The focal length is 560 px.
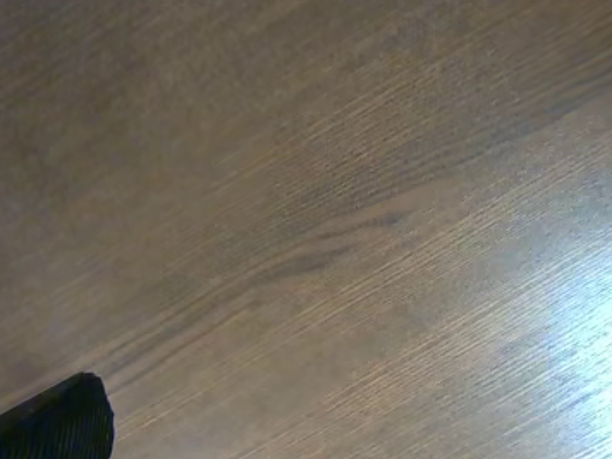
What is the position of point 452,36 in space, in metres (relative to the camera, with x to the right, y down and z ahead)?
(0.084, -0.110, 0.307)

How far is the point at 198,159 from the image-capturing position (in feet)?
1.084

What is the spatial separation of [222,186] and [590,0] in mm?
238

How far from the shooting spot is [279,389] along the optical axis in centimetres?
33.9

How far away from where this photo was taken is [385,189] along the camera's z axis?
0.320 m

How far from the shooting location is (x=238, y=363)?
1.117 feet

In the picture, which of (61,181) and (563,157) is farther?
(61,181)

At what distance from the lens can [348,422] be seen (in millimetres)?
337

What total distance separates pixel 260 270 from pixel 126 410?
0.116 metres

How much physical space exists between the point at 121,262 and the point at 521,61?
0.260 m

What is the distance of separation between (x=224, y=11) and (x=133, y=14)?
52 millimetres

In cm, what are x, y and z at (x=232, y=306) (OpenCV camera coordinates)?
(-4.1, 4.5, 33.7)

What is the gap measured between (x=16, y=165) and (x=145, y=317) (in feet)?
0.377

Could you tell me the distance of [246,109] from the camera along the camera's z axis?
1.064 feet

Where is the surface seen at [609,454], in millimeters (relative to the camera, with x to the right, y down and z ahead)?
(183, 136, 321)

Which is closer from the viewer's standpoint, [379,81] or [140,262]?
[379,81]

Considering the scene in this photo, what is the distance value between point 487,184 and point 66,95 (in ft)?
0.815

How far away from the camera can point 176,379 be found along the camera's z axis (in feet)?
1.134

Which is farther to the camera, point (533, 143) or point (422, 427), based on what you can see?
point (422, 427)

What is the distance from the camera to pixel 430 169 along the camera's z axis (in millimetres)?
316

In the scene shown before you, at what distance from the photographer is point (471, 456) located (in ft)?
1.086
